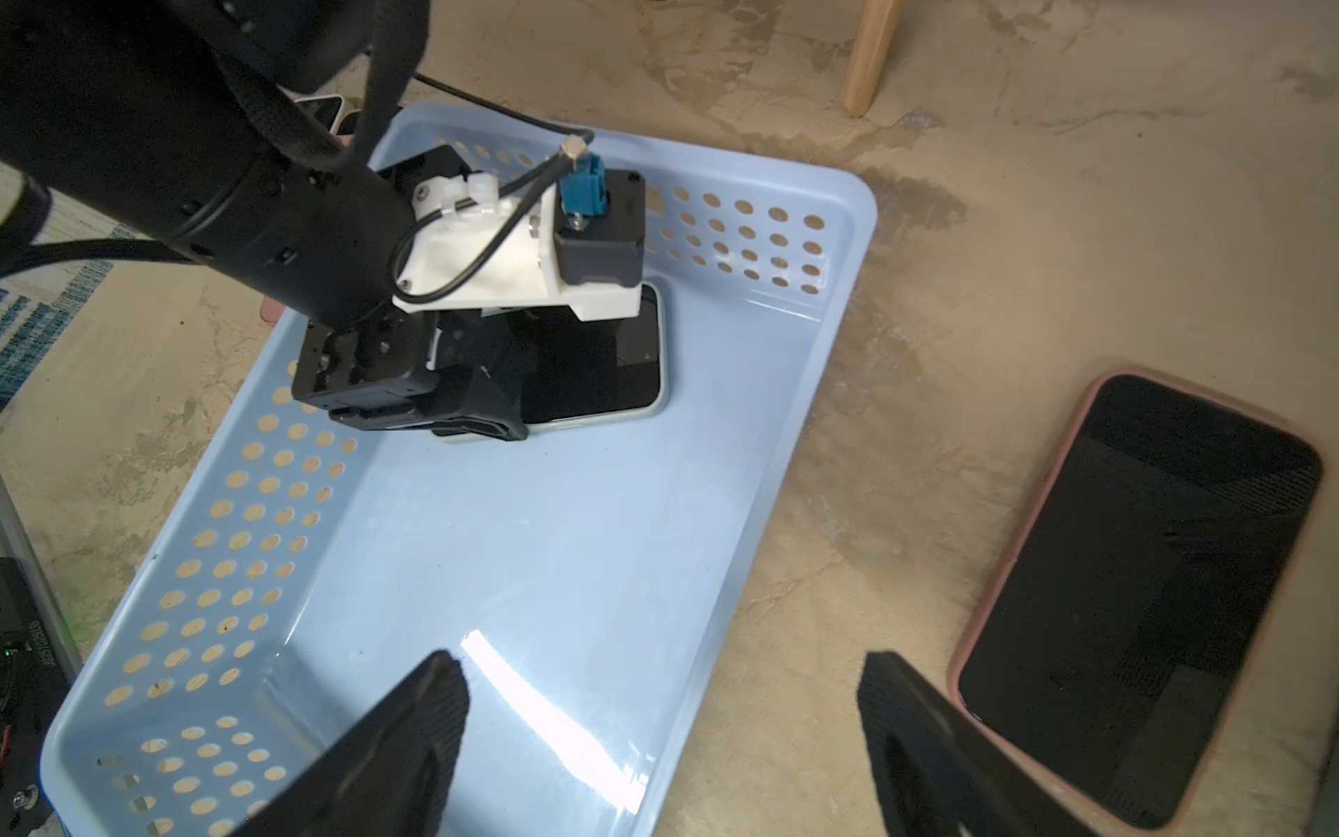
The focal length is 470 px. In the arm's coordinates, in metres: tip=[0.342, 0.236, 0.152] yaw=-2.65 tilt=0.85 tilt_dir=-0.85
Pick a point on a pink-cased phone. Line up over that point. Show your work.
Pink-cased phone: pixel (1144, 601)
Going straight down, the gripper lands at: (709, 655)
Error right in the image ≈ 0.157 m
Error up in the image ≈ 0.017 m
Image right, in the arm's axes = (cos(yaw), sin(yaw)) = (cos(-2.65), sin(-2.65)) = (-0.882, -0.472)
Image up, in the arm's axes = (-sin(yaw), cos(yaw)) = (0.472, -0.882)
Move = error right * image right + error up * image up = 0.157 * (-0.882, -0.472) + 0.017 * (0.472, -0.882) = (-0.130, -0.089) m
Target = tip + move = (0.342, 0.236) + (-0.130, -0.089) = (0.212, 0.147) m
Length of the move = sqrt((-0.130)^2 + (-0.089)^2) = 0.158 m
Lined up already (within 0.02 m)? 0.158 >= 0.02, so no
